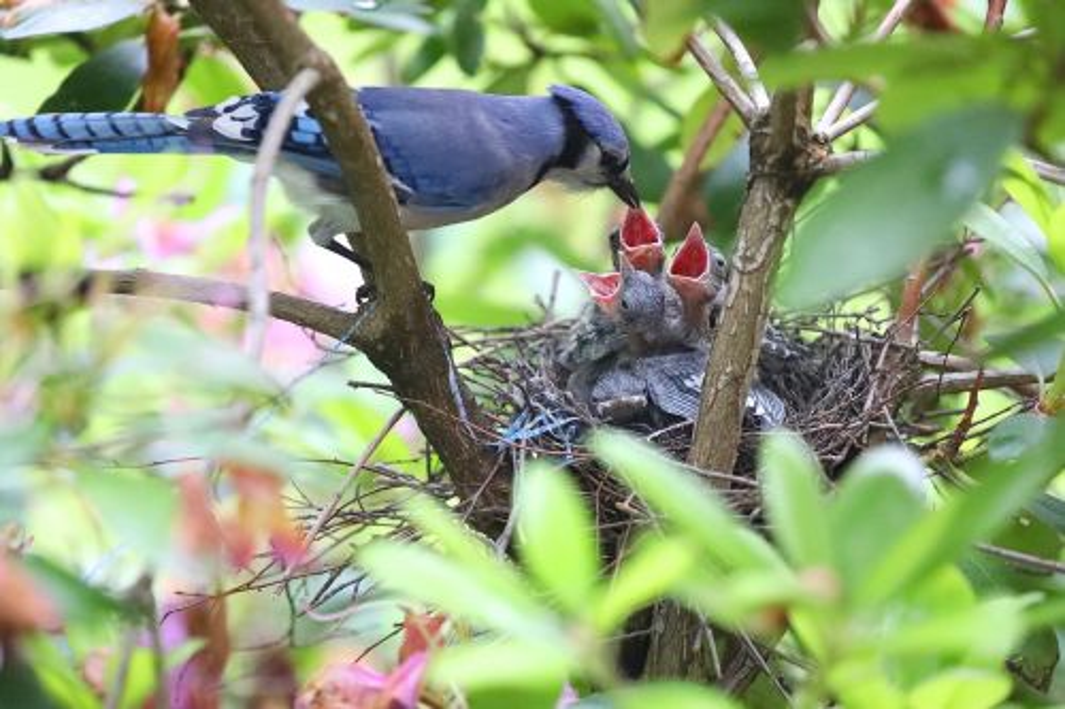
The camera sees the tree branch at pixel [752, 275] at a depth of 0.988 meters.
